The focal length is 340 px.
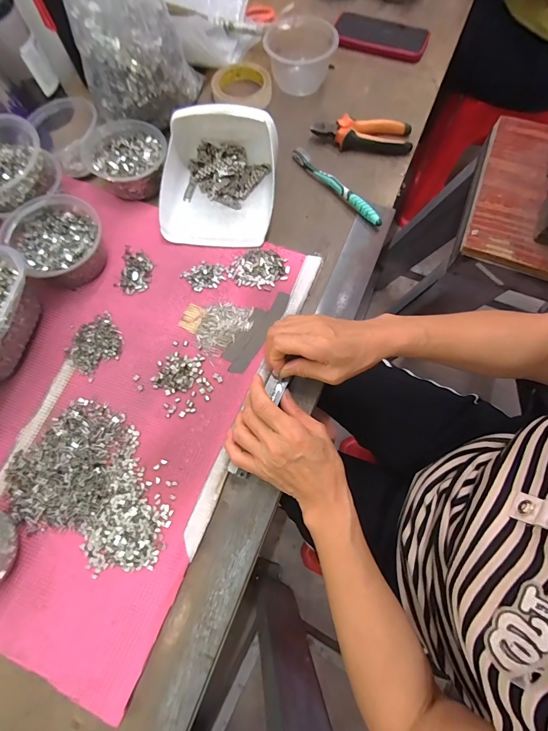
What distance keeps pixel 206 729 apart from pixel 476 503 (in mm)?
897

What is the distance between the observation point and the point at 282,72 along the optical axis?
0.560 meters

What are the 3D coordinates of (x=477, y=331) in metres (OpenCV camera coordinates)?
(0.219, -0.037, 0.362)

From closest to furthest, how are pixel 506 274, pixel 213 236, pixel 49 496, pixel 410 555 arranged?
pixel 49 496 → pixel 410 555 → pixel 213 236 → pixel 506 274

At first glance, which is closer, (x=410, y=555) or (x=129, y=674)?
(x=129, y=674)

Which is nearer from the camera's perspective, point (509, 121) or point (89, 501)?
point (89, 501)

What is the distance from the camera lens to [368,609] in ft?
0.996

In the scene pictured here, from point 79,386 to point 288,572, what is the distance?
0.842m

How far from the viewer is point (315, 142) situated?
0.524 metres

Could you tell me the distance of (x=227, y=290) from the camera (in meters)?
0.443

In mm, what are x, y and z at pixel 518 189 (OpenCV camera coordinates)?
(392, -282, 537)

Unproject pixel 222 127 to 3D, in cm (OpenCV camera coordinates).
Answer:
(-7.2, -33.5, 47.2)

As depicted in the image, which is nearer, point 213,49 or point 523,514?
point 523,514

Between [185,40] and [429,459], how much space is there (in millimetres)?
739

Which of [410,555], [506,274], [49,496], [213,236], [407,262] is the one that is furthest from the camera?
[407,262]

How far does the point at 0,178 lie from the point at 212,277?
0.914 ft

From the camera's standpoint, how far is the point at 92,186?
507mm

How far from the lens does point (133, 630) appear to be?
32.8 centimetres

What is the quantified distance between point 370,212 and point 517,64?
89.9 cm

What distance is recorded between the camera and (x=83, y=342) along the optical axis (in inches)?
16.44

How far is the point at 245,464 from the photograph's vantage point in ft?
1.135

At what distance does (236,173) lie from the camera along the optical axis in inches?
19.30

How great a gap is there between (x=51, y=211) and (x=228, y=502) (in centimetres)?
43.1
